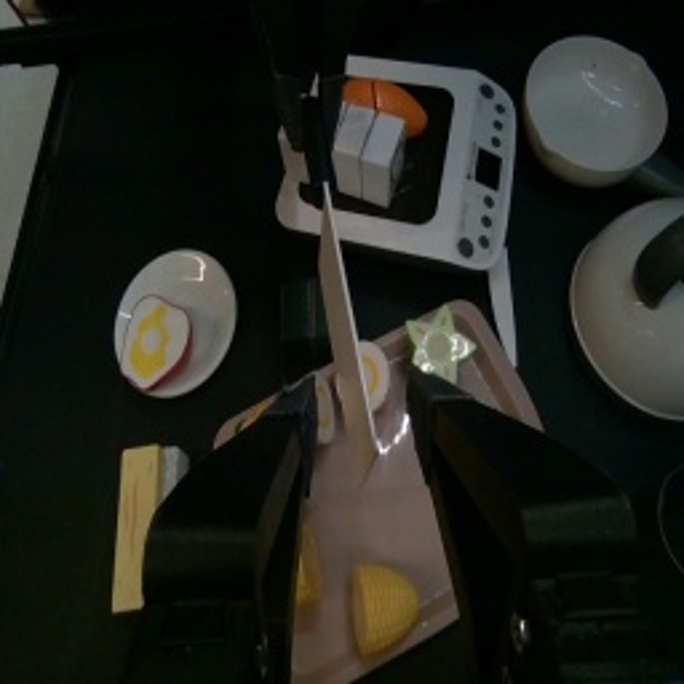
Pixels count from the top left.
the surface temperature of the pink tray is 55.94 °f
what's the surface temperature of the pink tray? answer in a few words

55.94 °f

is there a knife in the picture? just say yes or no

yes

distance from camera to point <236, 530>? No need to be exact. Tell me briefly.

Roughly 7 centimetres from the viewpoint.

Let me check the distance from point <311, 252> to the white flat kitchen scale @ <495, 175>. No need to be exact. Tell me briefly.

Close to 15 centimetres.

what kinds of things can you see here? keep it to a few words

knife, pink tray, plate, toy food, white device with buttons, white pots

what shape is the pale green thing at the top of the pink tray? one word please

star

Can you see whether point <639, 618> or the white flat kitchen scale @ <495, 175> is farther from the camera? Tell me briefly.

I think the white flat kitchen scale @ <495, 175>.

